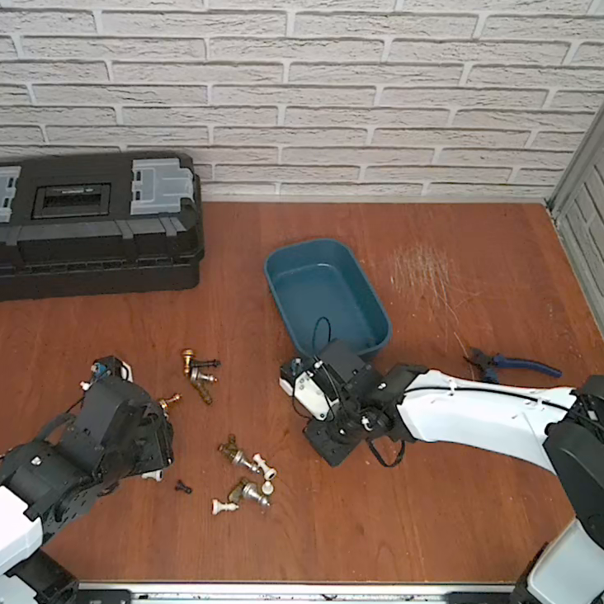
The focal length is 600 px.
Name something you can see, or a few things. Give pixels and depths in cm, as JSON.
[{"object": "bronze rook piece", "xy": [234, 495], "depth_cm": 84.8}, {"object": "black toolbox grey latches", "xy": [101, 221], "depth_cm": 95.5}]
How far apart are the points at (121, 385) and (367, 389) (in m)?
0.29
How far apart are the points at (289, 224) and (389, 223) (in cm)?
20.4
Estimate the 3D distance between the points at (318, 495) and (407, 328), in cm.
32.8
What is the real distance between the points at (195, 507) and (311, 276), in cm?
44.8
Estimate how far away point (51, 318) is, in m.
1.05
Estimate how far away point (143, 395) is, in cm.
65.7
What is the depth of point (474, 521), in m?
0.84
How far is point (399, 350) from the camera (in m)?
1.01
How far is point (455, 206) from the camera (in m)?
1.24
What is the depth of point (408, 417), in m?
0.63
